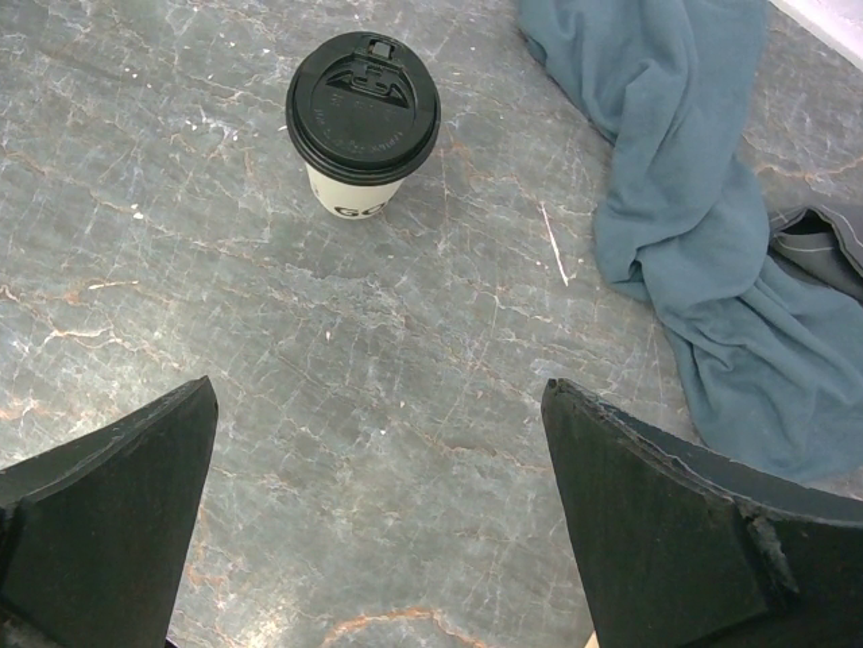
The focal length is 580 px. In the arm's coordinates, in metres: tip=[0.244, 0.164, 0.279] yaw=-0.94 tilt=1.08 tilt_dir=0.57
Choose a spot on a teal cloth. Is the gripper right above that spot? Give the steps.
Teal cloth: pixel (705, 243)
Spot straight below the gripper: (339, 421)
Offset right in the image ≈ 0.258 m
Offset up in the image ≈ 0.123 m
Image right, in the arm's axes = (cos(yaw), sin(yaw)) = (cos(-0.94), sin(-0.94)) = (0.590, -0.808)
Image up, in the arm's axes = (-sin(yaw), cos(yaw)) = (0.808, 0.590)
Move = offset right × image right + offset up × image up = 0.258 × (0.590, -0.808) + 0.123 × (0.808, 0.590) = (0.252, -0.136) m
New position = tip + move = (0.244, 0.164) + (0.252, -0.136) = (0.496, 0.028) m
Length of the move = √(0.252² + (-0.136)²) = 0.286 m
Lined up (within 0.02 m)? 0.286 ≥ 0.02, so no
